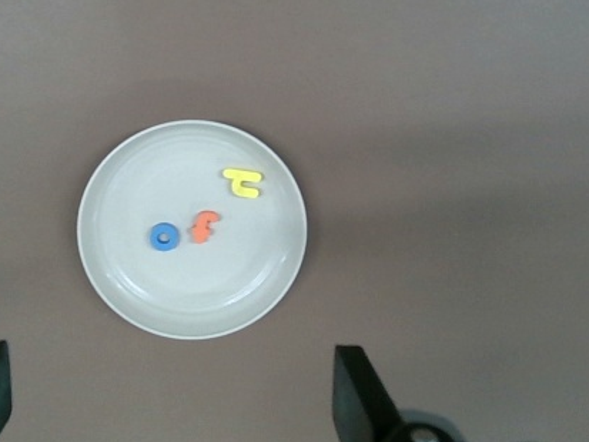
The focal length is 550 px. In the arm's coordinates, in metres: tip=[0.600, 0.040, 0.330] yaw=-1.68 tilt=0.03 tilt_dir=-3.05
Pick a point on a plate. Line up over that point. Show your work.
Plate: at (191, 224)
Spot straight below the gripper: (195, 170)
Offset right in the picture ≈ -0.004 m
Offset up in the picture ≈ -0.050 m
Picture right, in the arm's axes = (cos(yaw), sin(yaw)) = (cos(-1.68), sin(-1.68)) = (-0.109, -0.994)
Picture up, in the arm's axes = (-sin(yaw), cos(yaw)) = (0.994, -0.109)
Move = offset right · picture right + offset up · picture up = -0.004 · (-0.109, -0.994) + (-0.050) · (0.994, -0.109) = (-0.049, 0.009) m
New position = tip + move = (0.600, 0.040) + (-0.049, 0.009) = (0.551, 0.049) m
Length of the move = √((-0.049)² + 0.009²) = 0.050 m
Lined up before the move (within 0.02 m)? 0.050 ≥ 0.02, so no
